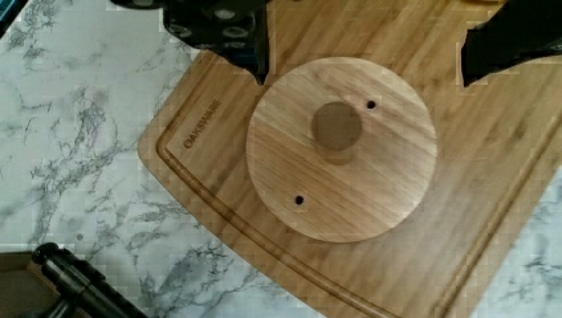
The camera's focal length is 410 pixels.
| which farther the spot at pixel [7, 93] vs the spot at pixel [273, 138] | spot at pixel [7, 93] |
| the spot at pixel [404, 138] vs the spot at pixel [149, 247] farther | spot at pixel [149, 247] |
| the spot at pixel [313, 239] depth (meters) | 0.322 |
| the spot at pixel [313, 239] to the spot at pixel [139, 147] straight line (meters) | 0.171 |
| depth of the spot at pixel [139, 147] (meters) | 0.359 |
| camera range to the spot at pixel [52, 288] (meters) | 0.329 |
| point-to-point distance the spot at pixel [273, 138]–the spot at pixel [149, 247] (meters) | 0.152 |
